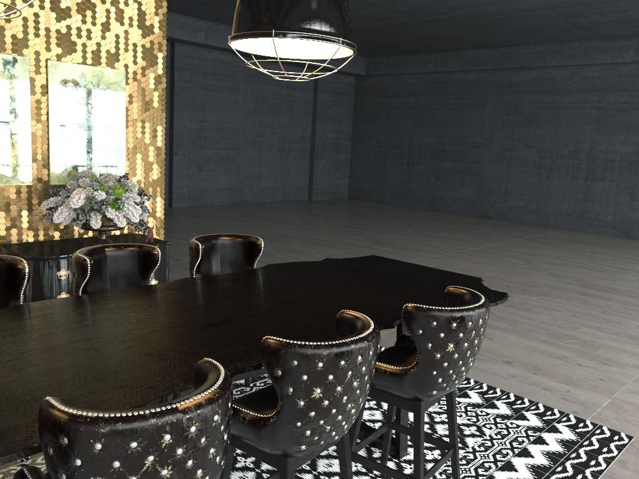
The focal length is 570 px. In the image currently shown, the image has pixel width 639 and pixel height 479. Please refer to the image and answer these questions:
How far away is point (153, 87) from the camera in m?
5.64

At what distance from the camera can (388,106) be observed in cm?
1678

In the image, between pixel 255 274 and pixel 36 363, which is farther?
pixel 255 274

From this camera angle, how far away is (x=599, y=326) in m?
5.95

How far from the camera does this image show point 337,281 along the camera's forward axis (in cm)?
338

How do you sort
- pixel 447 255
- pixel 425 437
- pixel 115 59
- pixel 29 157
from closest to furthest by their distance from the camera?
pixel 425 437
pixel 29 157
pixel 115 59
pixel 447 255

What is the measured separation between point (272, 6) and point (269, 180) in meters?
13.5

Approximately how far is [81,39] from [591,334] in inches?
220

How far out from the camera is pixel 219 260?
12.3 feet

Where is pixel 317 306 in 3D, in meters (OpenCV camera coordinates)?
(-0.01, 0.34, 2.86)

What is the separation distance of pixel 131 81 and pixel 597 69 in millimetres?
11115

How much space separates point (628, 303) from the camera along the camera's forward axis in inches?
273

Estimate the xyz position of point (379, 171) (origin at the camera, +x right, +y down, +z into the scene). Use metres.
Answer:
(1.82, -2.07, 17.23)

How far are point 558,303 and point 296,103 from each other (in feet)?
36.3

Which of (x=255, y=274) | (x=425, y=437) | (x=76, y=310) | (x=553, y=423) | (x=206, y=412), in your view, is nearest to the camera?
(x=206, y=412)

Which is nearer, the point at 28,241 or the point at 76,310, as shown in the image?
the point at 76,310

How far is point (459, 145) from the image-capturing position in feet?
50.1

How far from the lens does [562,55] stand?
13.1m

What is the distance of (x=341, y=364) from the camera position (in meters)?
1.85

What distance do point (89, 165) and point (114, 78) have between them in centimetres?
85

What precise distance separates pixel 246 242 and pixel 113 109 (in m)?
2.49

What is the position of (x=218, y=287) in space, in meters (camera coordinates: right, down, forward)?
(-0.55, 0.26, 3.12)

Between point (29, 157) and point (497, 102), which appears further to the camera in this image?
point (497, 102)
